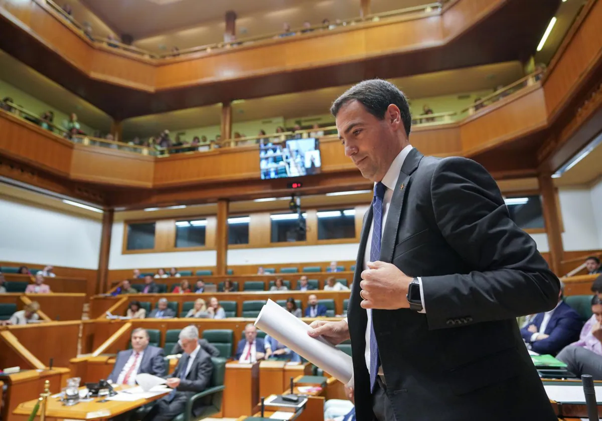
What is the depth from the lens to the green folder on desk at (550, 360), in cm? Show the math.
Edge pixels: (533, 363), (565, 363)
Physical size across the view ≈ 13.4 cm
Size in pixels = 565 - 533 = 32 px
Focal length ≈ 390 px
Depth = focal length * physical size / size in pixels = 390 * 13.4 / 32 = 163.3 cm
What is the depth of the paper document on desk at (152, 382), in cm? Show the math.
Edge pixels: (136, 377), (165, 384)
Physical size across the view ≈ 21.4 cm
Size in pixels = sqrt((165 - 136)^2 + (384 - 377)^2) = 30 px
Depth = focal length * physical size / size in pixels = 390 * 21.4 / 30 = 278.2 cm
